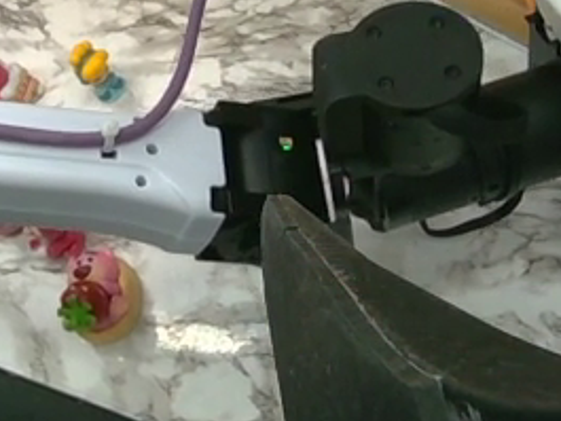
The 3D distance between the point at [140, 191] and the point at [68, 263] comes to 8 in.
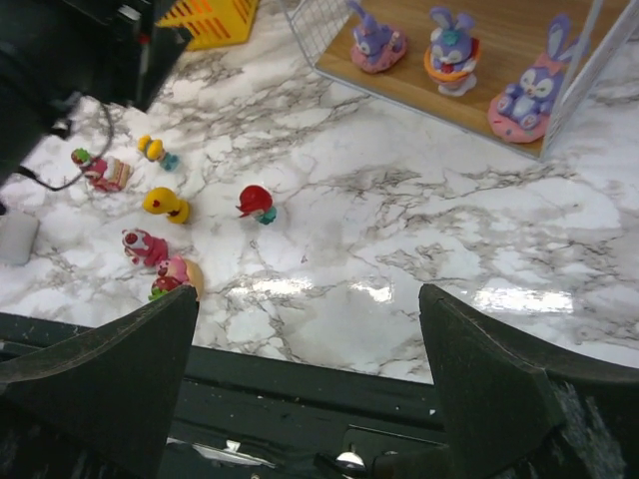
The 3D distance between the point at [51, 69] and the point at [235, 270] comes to 11 in.
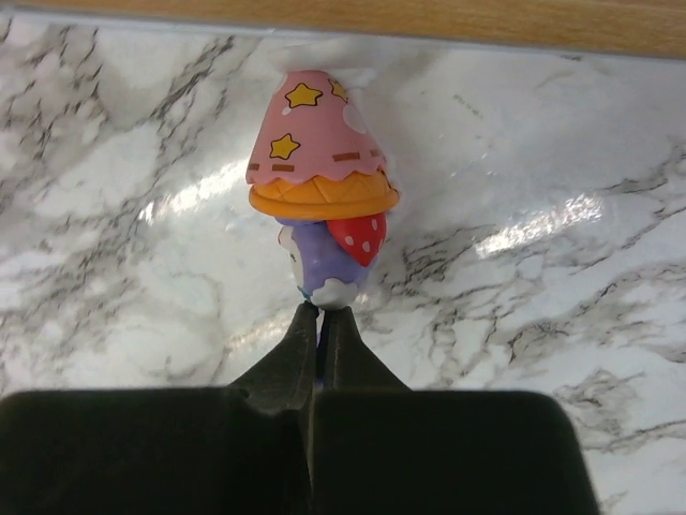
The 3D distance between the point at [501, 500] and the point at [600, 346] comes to 7 in.
